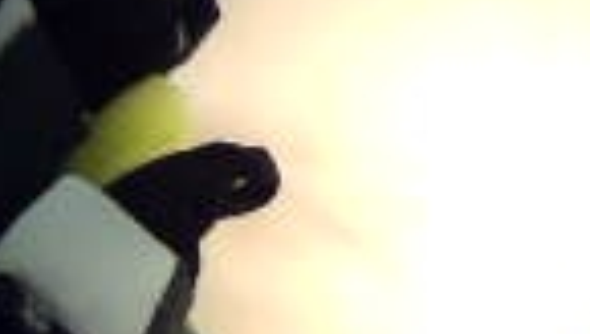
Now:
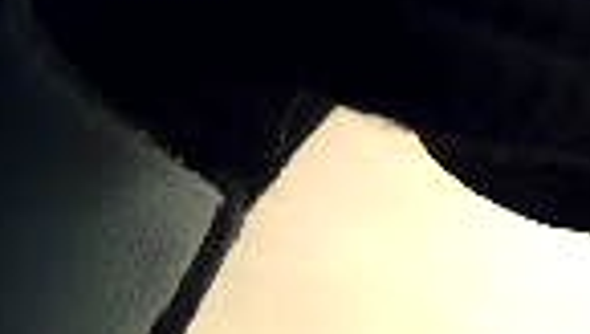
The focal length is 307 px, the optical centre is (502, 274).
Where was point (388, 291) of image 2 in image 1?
out of view
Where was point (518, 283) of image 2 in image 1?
out of view
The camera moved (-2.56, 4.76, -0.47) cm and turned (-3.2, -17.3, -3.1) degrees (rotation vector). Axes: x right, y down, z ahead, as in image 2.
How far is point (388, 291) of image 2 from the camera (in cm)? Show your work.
Same point in image 1: out of view, so can't triangulate
Depth ~ 16.1 cm
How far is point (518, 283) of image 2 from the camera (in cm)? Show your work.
Same point in image 1: out of view, so can't triangulate
Depth ~ 18.5 cm
